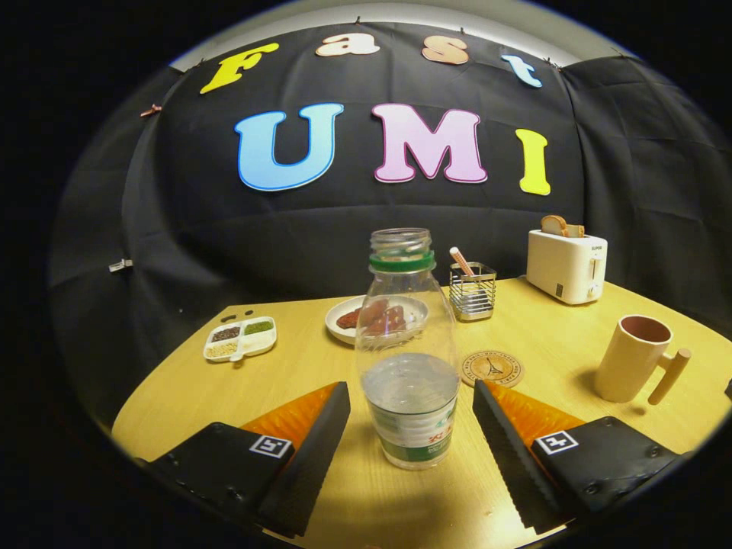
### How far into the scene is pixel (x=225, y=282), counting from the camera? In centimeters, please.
Approximately 67.3 centimetres

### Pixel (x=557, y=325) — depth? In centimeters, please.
Approximately 34.5 centimetres

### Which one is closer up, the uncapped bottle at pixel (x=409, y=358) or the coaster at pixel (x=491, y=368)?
The uncapped bottle

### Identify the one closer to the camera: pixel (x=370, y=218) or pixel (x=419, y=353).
Pixel (x=419, y=353)

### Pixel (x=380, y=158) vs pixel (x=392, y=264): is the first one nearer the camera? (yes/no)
No

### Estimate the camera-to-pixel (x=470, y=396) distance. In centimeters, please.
Approximately 23.3 centimetres

